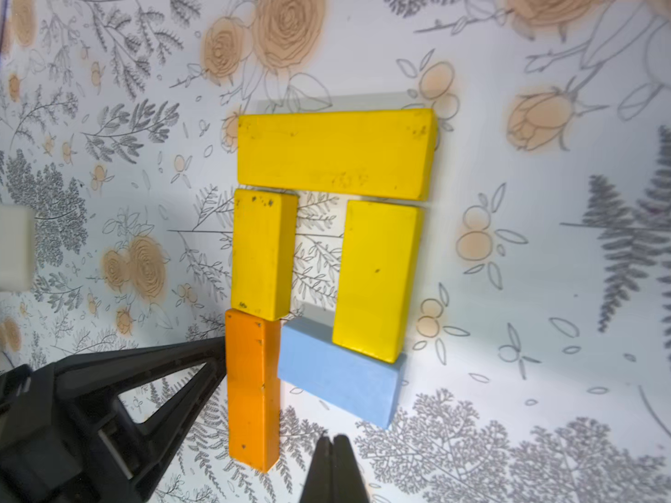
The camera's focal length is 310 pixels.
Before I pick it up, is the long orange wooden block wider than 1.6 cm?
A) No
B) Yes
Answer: B
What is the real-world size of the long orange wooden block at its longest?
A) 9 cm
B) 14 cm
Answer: A
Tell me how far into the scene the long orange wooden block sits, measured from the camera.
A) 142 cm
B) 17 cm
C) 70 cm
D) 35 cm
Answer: B
